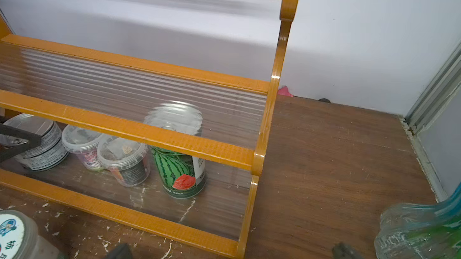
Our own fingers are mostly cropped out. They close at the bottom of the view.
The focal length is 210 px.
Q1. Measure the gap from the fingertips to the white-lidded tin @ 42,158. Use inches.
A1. 16 inches

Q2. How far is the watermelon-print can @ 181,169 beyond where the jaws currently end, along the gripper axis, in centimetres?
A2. 18 centimetres

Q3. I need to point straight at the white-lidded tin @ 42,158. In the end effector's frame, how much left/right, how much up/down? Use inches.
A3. Left: 12 inches / down: 4 inches

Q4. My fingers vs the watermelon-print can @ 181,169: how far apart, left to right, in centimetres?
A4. Left: 7 centimetres

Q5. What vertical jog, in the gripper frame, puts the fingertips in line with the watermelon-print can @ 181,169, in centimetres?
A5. Down: 8 centimetres

